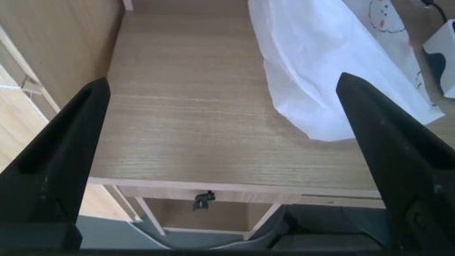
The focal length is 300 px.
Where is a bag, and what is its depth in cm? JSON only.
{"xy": [331, 48], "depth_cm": 36.7}
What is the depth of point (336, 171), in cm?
38.9
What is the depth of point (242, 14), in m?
0.56
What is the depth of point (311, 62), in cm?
38.3
